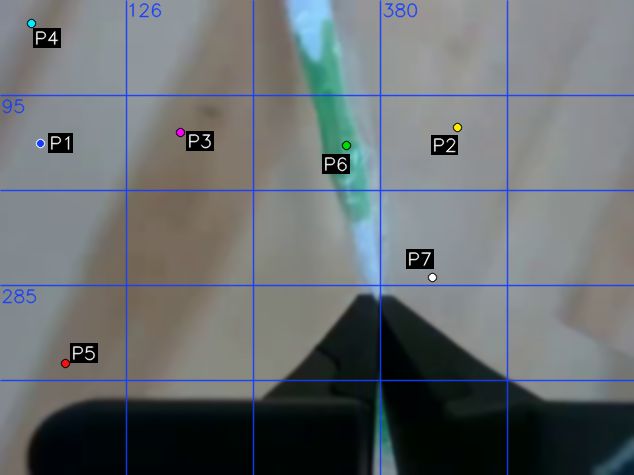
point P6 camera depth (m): 0.16
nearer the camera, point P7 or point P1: point P1
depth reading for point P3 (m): 0.14
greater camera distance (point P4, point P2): point P2
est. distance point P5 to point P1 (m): 0.07
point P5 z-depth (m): 0.14
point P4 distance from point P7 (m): 0.16
